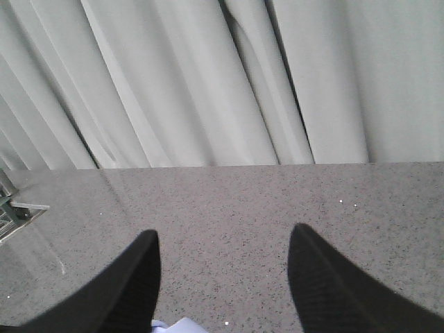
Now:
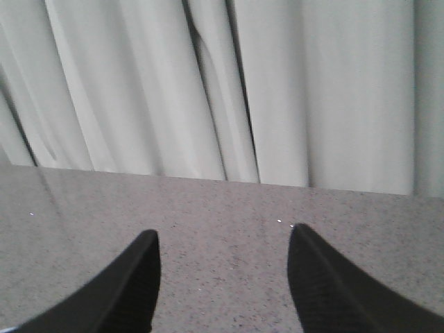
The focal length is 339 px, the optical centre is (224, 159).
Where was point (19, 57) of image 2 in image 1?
[70, 68]
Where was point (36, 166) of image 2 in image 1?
[98, 168]
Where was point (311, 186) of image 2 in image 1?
[371, 161]
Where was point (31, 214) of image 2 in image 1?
[101, 213]
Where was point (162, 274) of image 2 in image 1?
[228, 263]
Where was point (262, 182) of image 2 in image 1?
[317, 162]
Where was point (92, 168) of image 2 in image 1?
[149, 165]
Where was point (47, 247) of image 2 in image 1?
[119, 243]
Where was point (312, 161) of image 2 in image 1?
[370, 135]
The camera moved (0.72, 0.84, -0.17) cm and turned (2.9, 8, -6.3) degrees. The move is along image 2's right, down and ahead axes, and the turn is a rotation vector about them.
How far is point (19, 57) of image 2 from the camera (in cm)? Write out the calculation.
In image 1: (70, 68)
Lens distortion: small
With the camera's turn undone = (70, 68) rotated by (-2.9, -8, 6.3) degrees = (23, 60)
Shift in x = 23 - 19 = 4 px, too small to triangulate
Estimated depth ≈ 74.5 cm
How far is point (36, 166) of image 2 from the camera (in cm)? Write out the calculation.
In image 1: (98, 168)
Lens distortion: small
With the camera's turn undone = (98, 168) rotated by (-2.9, -8, 6.3) degrees = (39, 169)
Shift in x = 39 - 36 = 3 px, too small to triangulate
Estimated depth ≈ 95.3 cm
